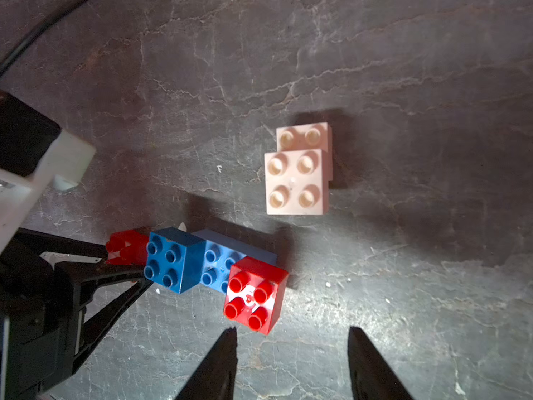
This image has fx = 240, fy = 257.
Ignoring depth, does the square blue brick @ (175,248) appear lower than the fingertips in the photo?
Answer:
no
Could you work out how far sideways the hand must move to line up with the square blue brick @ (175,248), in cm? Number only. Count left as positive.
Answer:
7.5
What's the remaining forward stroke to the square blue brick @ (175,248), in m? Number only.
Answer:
0.065
